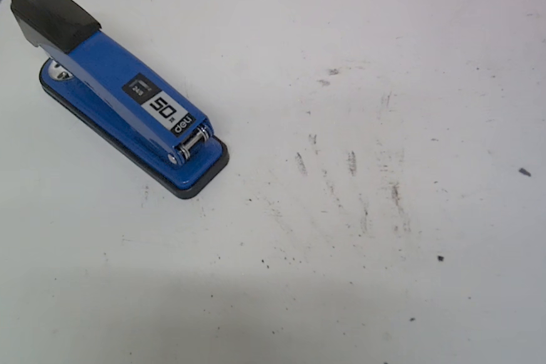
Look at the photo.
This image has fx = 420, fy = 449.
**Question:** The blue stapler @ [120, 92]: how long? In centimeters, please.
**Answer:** around 14.5 centimeters

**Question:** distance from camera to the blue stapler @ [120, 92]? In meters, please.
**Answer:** around 0.205 meters

